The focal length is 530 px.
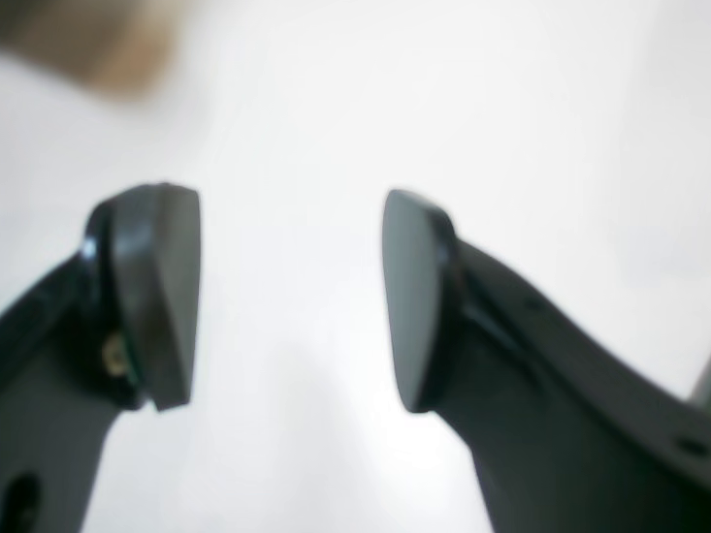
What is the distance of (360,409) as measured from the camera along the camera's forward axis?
0.192m

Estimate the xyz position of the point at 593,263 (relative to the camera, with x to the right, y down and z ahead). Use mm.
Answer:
(88, -1, 212)

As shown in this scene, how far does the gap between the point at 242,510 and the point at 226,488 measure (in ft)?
0.034

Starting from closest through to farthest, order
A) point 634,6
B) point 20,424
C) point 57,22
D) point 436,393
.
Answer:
1. point 20,424
2. point 436,393
3. point 57,22
4. point 634,6

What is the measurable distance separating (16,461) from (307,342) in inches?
4.82

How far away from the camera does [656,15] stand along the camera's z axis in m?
0.205

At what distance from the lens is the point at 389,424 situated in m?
0.197

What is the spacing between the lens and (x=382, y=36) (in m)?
0.174

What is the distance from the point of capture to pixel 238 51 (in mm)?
161

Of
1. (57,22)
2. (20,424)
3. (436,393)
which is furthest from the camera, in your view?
(57,22)

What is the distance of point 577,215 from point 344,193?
0.089 meters

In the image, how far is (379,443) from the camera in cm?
19.7

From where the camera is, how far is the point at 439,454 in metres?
0.206

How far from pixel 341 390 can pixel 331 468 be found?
0.030 metres

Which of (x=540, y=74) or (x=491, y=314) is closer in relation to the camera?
(x=491, y=314)

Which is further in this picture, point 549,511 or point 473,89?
point 473,89

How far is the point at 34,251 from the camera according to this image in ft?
0.496

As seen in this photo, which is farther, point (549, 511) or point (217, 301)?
point (217, 301)

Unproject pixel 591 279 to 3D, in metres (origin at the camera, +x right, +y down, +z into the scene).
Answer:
(0.088, 0.005, 0.213)

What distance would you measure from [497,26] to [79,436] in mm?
177

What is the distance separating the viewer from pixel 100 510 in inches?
6.64

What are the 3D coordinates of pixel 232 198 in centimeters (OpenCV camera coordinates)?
(-4.0, -2.2, 16.7)

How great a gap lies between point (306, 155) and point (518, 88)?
0.258 ft
